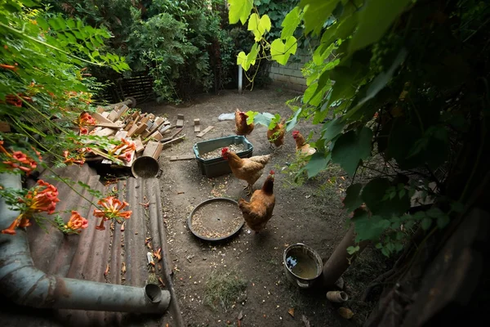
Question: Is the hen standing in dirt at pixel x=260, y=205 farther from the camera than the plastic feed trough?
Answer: No.

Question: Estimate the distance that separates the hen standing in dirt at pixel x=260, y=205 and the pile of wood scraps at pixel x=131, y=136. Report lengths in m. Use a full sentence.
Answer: distance from the hen standing in dirt at pixel x=260, y=205 to the pile of wood scraps at pixel x=131, y=136 is roughly 1.74 metres

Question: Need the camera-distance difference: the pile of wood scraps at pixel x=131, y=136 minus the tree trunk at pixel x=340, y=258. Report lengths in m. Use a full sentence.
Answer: Relative to the camera, the pile of wood scraps at pixel x=131, y=136 is deeper than the tree trunk at pixel x=340, y=258 by 1.40 metres.

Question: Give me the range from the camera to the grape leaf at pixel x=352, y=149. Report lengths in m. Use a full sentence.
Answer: In camera coordinates, the grape leaf at pixel x=352, y=149 has a depth of 0.64 metres.

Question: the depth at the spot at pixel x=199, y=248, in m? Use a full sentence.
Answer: The spot at pixel x=199, y=248 has a depth from the camera of 1.82 metres.

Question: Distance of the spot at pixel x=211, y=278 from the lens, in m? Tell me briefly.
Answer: The depth of the spot at pixel x=211, y=278 is 1.62 metres.

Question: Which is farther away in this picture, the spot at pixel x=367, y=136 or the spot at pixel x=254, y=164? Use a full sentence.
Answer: From the camera's viewpoint, the farther of the spot at pixel x=367, y=136 and the spot at pixel x=254, y=164 is the spot at pixel x=254, y=164.

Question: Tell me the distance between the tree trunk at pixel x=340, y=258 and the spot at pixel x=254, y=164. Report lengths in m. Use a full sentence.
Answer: The tree trunk at pixel x=340, y=258 and the spot at pixel x=254, y=164 sit about 1.08 metres from each other.

